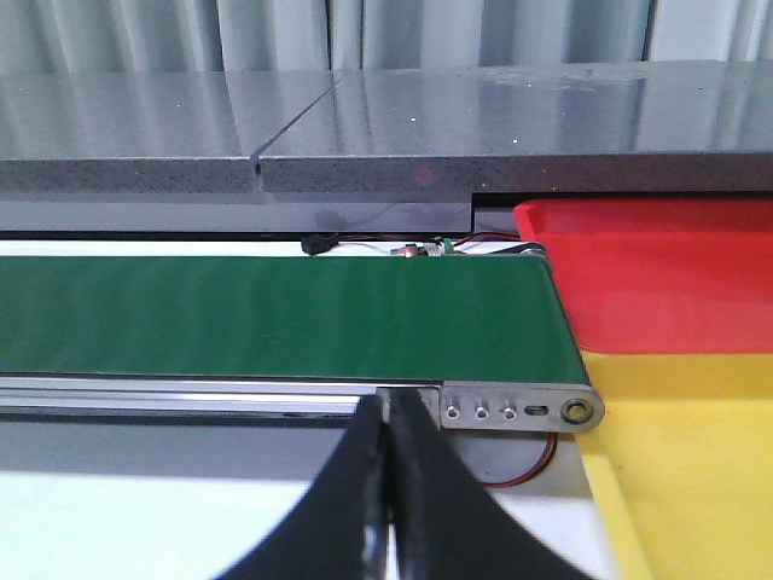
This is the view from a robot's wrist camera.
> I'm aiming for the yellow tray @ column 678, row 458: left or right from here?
right
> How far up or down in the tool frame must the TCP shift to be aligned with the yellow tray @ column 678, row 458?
down 5.8 in
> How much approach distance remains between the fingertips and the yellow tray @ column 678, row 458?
7.4 in
